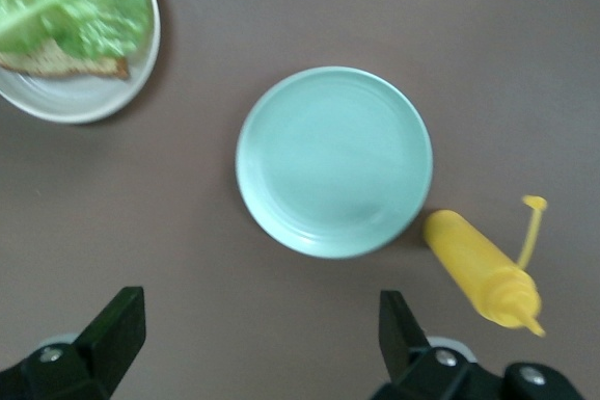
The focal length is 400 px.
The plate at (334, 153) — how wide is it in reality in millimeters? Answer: Around 200 millimetres
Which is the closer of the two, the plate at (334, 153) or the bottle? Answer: The bottle
